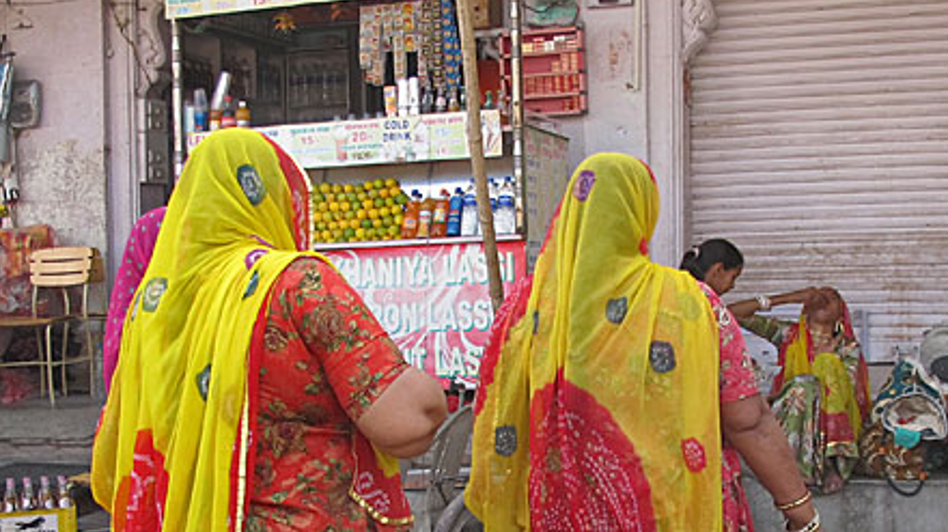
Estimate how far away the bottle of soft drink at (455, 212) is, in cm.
834.4
